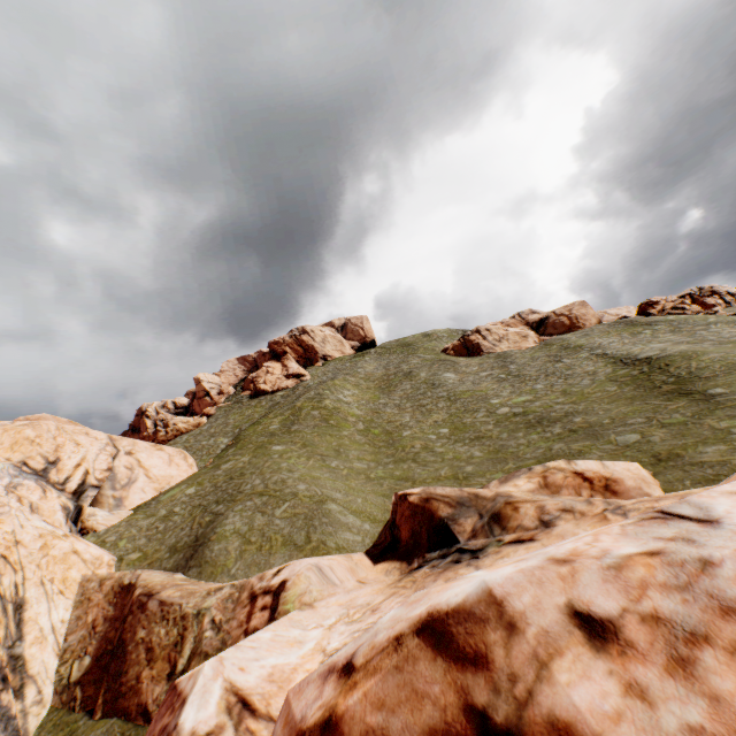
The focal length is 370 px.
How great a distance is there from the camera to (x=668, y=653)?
115 inches

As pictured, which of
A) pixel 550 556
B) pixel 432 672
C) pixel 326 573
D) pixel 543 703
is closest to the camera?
pixel 543 703

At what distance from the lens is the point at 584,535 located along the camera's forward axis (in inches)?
175

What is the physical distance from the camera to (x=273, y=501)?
794 inches

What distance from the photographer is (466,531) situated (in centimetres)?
1254

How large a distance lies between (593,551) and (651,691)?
1.11 m

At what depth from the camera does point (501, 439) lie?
27438mm

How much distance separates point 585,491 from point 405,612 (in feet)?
45.2

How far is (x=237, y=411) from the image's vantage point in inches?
2702

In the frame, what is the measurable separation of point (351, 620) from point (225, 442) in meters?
49.9

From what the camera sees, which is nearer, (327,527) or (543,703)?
(543,703)

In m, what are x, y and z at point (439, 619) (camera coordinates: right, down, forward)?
(0.65, 2.27, 3.33)

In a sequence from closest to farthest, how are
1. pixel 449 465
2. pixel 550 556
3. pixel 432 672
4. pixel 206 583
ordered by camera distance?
pixel 432 672 < pixel 550 556 < pixel 206 583 < pixel 449 465

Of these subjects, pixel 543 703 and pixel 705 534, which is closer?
pixel 543 703

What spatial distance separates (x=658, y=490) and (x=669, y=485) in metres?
0.87

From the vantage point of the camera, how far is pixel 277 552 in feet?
53.5

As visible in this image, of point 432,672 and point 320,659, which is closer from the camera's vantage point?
point 432,672

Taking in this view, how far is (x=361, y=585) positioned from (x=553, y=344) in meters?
48.9

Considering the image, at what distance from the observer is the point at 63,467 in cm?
2236

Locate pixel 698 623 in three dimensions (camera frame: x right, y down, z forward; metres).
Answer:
(2.73, 2.11, 3.04)

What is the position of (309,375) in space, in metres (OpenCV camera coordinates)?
(-12.10, 1.56, 76.69)

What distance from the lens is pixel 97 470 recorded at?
24.8 meters

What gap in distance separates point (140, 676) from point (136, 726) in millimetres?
1204
